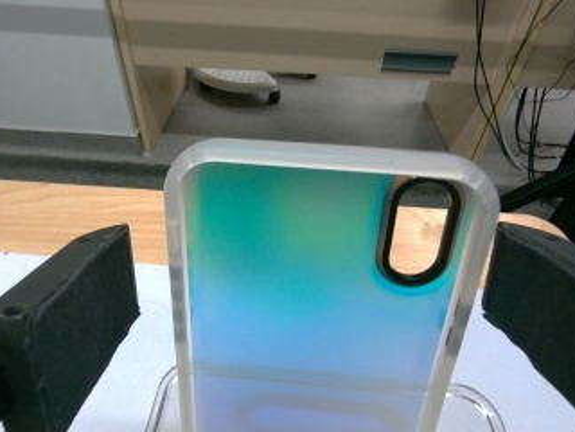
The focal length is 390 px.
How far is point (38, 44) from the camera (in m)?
1.191
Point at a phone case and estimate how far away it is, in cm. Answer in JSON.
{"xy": [318, 297], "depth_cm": 10.2}
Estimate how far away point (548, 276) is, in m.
0.078
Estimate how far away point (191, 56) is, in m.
1.225
